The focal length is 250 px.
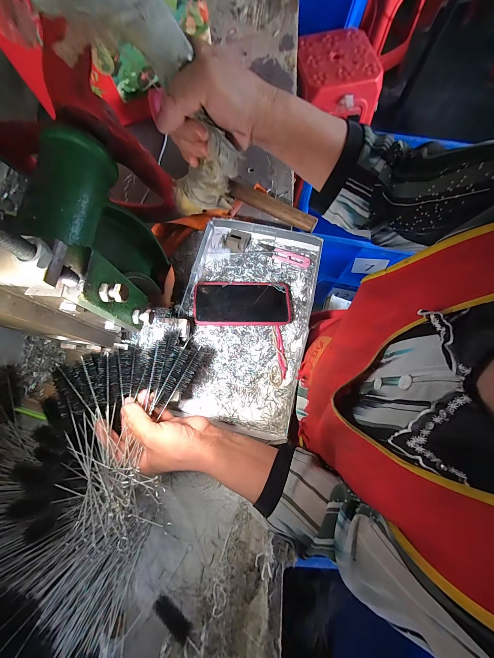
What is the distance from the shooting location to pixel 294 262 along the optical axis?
0.463 m

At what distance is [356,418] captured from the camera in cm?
25.3

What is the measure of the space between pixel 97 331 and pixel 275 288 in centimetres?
28.2

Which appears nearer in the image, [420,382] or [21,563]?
[420,382]

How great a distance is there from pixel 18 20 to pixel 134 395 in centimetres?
33.9

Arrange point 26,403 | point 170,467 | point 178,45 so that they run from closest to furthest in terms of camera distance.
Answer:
point 178,45 → point 170,467 → point 26,403

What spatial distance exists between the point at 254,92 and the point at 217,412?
38.1 centimetres

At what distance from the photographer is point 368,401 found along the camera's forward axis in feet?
0.822

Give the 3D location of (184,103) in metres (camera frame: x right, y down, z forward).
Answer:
(-0.050, -0.181, 0.200)

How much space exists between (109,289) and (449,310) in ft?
0.856

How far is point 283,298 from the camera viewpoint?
17.01 inches

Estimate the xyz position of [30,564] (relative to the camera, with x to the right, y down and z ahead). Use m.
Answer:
(-0.245, 0.266, 0.282)

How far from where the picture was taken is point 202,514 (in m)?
0.368

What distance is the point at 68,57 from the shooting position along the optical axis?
189 mm

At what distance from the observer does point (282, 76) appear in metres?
0.594

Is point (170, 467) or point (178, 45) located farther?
point (170, 467)

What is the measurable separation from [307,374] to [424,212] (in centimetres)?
23.8

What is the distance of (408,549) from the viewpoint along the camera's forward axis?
186 millimetres

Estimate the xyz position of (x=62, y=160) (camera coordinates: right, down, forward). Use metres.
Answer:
(-0.160, -0.146, 0.216)

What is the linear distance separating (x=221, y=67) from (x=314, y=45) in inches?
43.95

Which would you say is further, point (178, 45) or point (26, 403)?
point (26, 403)

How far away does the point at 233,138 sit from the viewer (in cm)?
24.5

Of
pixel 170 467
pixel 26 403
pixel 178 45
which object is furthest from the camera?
pixel 26 403
